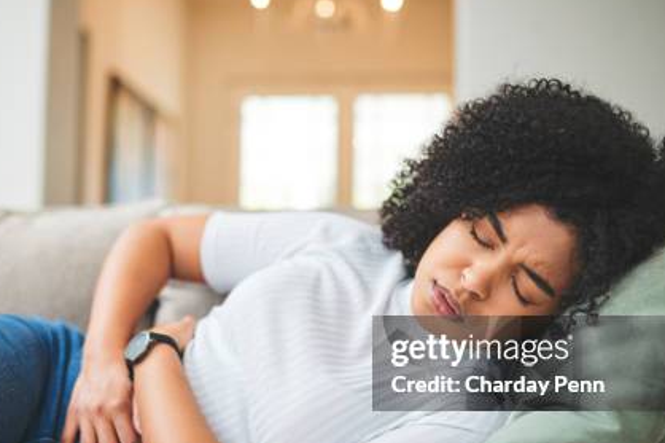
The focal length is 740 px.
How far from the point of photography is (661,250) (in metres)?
1.00

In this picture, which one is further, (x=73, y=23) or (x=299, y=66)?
(x=299, y=66)

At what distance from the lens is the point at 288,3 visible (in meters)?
7.53

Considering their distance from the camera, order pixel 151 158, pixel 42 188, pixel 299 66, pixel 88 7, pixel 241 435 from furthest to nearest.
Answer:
pixel 299 66 → pixel 151 158 → pixel 88 7 → pixel 42 188 → pixel 241 435

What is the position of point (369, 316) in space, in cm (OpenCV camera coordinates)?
(5, 14, 109)

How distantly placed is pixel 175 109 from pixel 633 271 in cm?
676

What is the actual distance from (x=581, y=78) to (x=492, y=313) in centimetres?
267

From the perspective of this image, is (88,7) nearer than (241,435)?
No

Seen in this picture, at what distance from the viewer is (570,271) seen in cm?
103

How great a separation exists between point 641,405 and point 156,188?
19.8 feet

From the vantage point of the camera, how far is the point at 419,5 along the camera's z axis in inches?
294

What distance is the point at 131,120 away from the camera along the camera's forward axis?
5680 mm

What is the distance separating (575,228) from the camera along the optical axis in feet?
3.39

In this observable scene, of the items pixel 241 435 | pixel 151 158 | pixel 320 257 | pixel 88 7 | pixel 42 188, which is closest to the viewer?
pixel 241 435

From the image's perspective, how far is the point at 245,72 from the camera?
7.67 metres

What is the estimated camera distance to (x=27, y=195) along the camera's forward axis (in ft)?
11.1

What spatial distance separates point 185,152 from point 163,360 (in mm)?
6833

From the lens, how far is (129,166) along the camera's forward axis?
5581 millimetres

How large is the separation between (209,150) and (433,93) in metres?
2.37

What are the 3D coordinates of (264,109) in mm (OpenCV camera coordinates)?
(-706, -1161, 7689)

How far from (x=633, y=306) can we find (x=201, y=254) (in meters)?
0.71

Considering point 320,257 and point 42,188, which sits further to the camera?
point 42,188

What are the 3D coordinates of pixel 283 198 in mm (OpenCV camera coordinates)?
(-506, -237, 7643)
